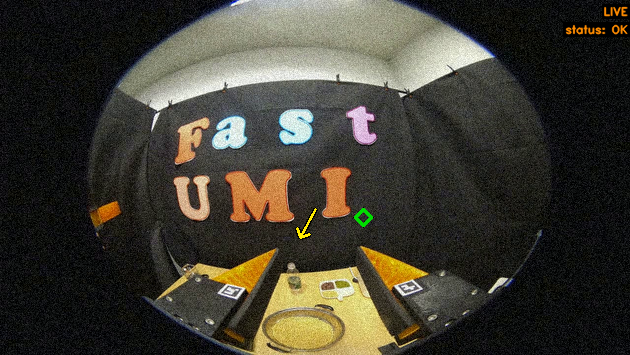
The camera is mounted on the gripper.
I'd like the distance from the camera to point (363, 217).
84.2 cm
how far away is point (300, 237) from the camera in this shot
79.8 cm
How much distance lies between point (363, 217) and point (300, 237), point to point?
37.5 cm
